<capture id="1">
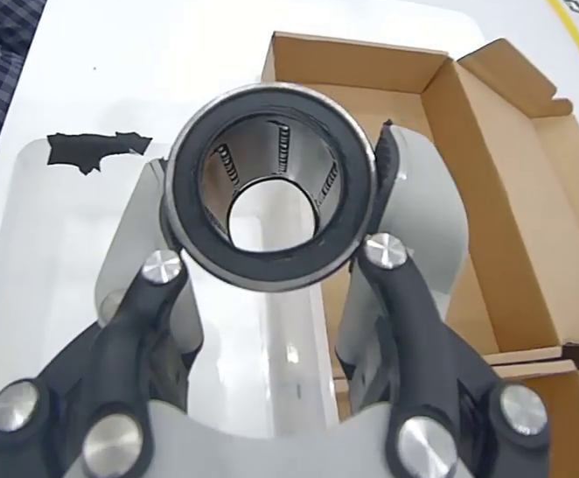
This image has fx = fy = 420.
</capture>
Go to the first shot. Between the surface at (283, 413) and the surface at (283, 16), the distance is 0.441 meters.
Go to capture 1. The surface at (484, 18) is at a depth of 1.562 meters.
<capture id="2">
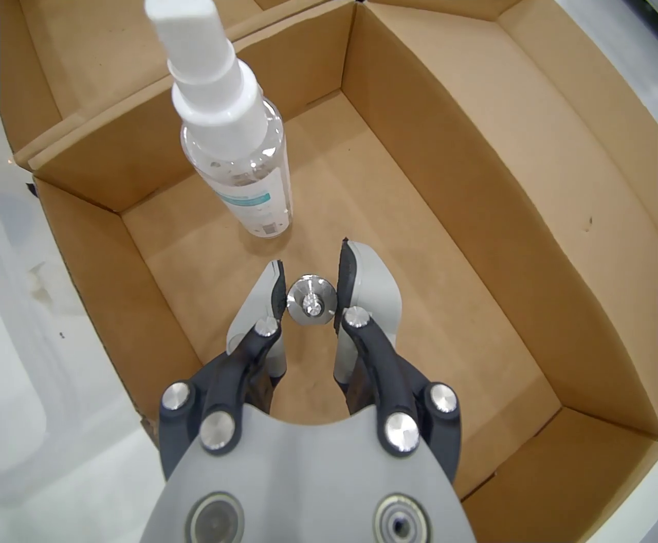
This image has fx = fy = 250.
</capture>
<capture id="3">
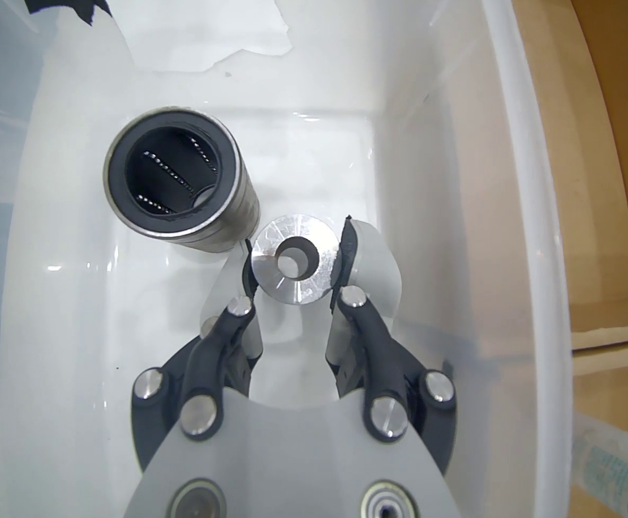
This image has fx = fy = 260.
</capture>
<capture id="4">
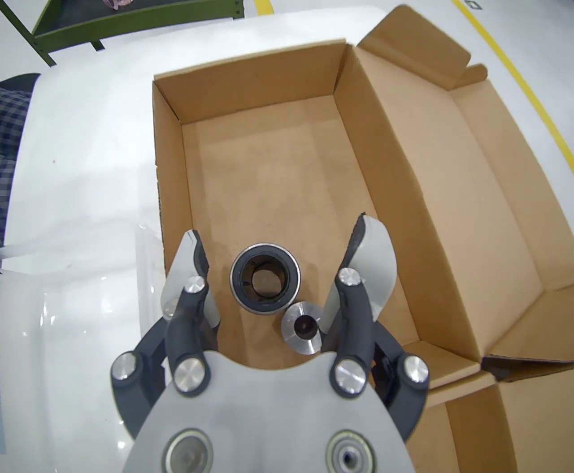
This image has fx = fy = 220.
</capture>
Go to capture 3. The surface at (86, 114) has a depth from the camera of 0.131 meters.
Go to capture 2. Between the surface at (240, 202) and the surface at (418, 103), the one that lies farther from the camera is the surface at (418, 103).
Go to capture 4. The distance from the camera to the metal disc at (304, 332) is 0.160 meters.
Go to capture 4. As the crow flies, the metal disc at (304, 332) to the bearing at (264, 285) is 0.066 meters.
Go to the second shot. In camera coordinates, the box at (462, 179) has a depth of 0.150 meters.
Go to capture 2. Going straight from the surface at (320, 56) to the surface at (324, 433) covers 0.206 meters.
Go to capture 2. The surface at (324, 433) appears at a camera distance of 0.056 meters.
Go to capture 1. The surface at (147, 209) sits 0.103 meters from the camera.
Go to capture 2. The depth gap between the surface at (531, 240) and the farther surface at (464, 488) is 0.025 meters.
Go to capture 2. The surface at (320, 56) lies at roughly 0.159 meters from the camera.
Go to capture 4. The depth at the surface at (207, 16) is 0.585 meters.
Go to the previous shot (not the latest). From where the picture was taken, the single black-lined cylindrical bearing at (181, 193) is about 0.128 meters away.
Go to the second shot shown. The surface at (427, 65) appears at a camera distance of 0.131 meters.
